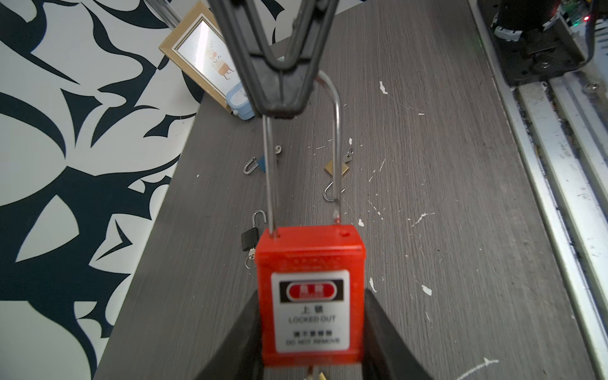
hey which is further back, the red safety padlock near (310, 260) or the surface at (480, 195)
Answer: surface at (480, 195)
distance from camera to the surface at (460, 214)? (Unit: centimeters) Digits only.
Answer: 25.9
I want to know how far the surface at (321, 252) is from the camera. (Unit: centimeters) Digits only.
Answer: 7.3
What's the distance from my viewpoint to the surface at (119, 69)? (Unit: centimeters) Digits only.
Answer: 53.8
